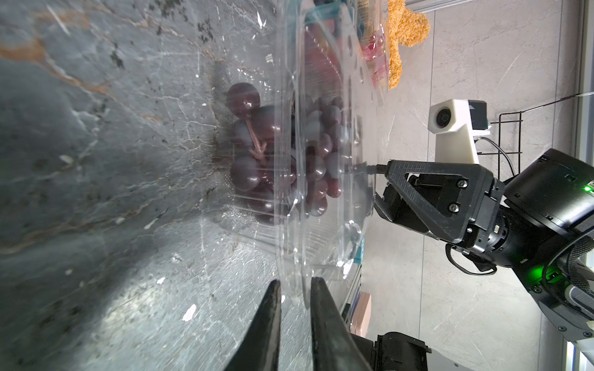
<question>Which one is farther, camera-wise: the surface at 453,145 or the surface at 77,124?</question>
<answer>surface at 453,145</answer>
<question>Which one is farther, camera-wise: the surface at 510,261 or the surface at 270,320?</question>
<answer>surface at 510,261</answer>
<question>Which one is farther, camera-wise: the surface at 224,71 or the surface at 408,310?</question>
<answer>surface at 408,310</answer>
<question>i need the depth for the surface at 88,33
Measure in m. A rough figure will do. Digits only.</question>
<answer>0.07</answer>
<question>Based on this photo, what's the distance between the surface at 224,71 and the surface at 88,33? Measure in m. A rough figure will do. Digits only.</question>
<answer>0.06</answer>
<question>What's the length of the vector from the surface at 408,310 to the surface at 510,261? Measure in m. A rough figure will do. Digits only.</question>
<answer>0.51</answer>
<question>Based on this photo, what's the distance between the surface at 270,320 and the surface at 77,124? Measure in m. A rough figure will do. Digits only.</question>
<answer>0.09</answer>
